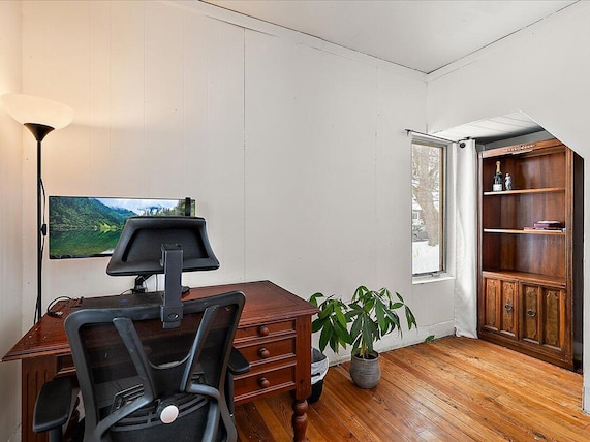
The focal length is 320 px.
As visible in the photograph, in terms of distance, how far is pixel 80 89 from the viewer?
6.10 ft

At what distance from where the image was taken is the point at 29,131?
1.71m

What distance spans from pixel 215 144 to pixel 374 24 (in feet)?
5.11

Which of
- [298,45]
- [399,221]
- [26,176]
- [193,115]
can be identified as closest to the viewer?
[26,176]

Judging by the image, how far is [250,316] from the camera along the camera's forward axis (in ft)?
5.17

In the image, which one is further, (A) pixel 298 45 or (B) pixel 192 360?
(A) pixel 298 45

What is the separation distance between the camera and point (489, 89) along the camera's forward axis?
2.78 metres

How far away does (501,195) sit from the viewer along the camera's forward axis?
3.52 meters

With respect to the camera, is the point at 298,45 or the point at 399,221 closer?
the point at 298,45

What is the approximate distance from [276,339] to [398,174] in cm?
212

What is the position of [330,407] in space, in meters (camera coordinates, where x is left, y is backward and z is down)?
(-0.24, -2.14, 1.26)

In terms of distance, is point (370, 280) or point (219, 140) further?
point (370, 280)

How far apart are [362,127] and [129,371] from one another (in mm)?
2582

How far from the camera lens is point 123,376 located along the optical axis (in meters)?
1.00

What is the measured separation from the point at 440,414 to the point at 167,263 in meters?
2.05

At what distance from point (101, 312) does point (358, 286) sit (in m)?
2.30

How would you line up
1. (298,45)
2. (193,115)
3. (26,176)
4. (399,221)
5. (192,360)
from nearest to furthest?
1. (192,360)
2. (26,176)
3. (193,115)
4. (298,45)
5. (399,221)

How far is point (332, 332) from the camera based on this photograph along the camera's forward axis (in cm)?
221

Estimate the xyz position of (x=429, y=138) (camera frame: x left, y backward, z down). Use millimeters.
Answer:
(-1414, -3334, -866)

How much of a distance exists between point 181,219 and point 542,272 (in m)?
3.53

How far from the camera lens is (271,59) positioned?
2.45m

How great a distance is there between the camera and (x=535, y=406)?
7.09 ft

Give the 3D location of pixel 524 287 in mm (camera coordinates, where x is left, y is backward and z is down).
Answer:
(-2150, -2976, 624)
